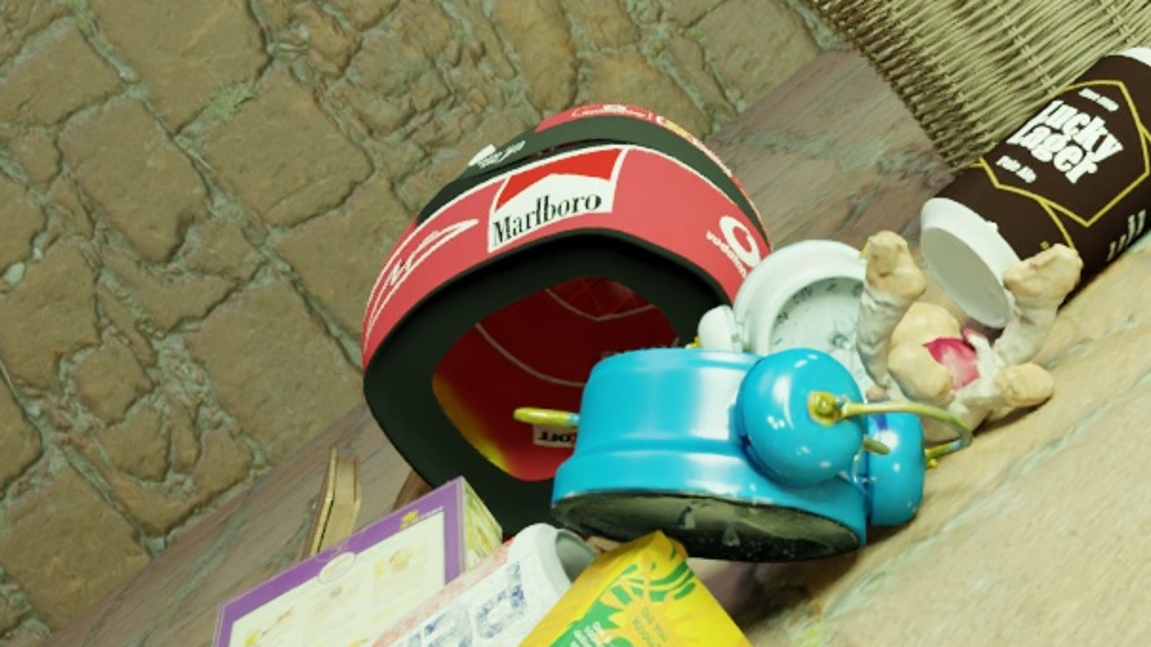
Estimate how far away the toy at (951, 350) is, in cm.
70.1
